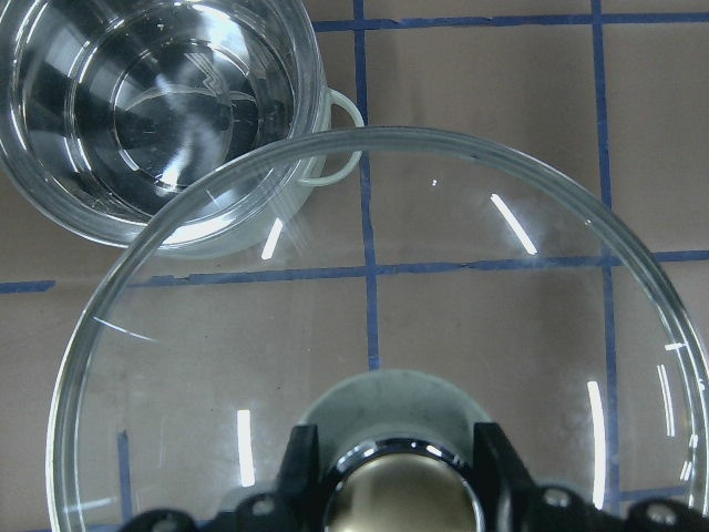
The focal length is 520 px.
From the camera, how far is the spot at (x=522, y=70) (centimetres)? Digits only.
51.1
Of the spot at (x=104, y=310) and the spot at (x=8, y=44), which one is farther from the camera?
spot at (x=8, y=44)
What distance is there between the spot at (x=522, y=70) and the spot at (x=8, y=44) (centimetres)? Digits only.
44.0
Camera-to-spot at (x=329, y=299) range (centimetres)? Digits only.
50.6
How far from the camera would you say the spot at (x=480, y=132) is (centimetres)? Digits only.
51.0
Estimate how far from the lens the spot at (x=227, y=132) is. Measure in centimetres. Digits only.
46.0
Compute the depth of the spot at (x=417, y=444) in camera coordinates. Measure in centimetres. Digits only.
14.0
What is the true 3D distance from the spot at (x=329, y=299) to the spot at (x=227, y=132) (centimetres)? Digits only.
18.2
